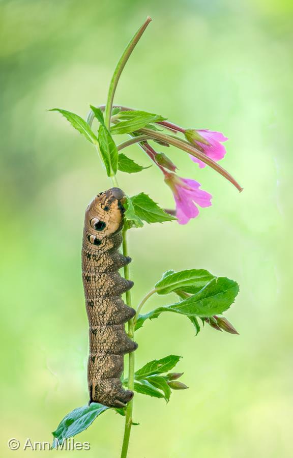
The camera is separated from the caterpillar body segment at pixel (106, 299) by 273 mm.
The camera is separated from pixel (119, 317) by 269 mm.
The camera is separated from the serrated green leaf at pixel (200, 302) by 261 mm.
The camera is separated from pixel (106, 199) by 266 mm.
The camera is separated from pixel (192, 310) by 260 mm.
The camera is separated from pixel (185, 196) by 292 mm.
